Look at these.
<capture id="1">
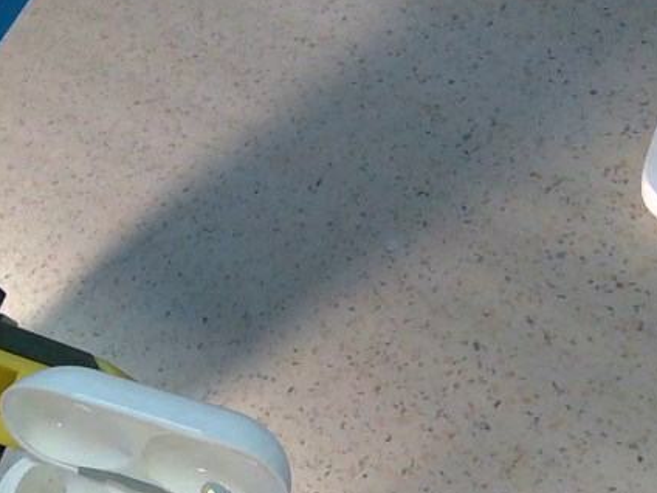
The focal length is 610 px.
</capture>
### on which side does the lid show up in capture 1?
left

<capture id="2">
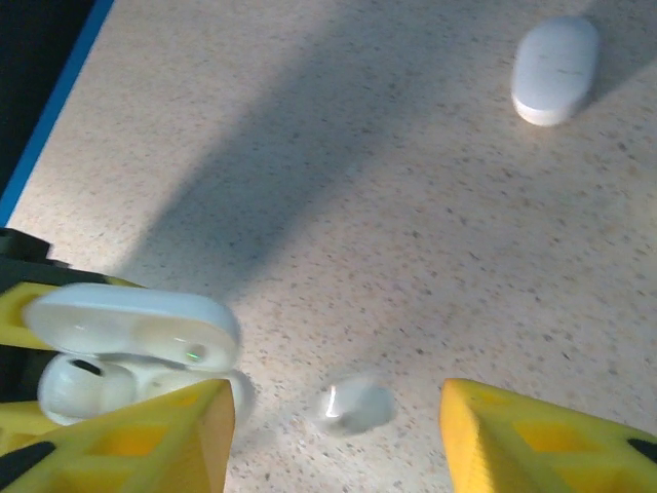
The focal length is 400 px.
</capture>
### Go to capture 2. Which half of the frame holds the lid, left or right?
left

